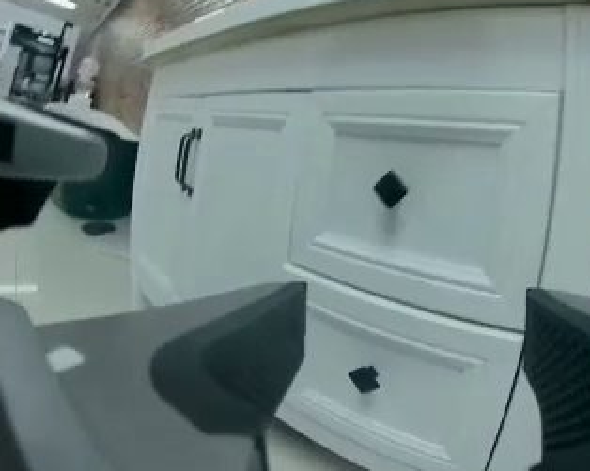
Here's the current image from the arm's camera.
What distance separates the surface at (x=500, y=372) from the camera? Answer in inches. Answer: about 8.5 in
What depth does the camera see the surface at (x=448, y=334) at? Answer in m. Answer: about 0.248 m
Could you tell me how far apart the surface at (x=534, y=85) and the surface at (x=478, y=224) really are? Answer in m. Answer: about 0.136 m
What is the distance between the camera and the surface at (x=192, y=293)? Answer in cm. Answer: about 61.8 cm
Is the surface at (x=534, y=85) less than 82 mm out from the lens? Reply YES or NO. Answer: NO
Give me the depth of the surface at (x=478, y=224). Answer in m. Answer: about 0.215 m
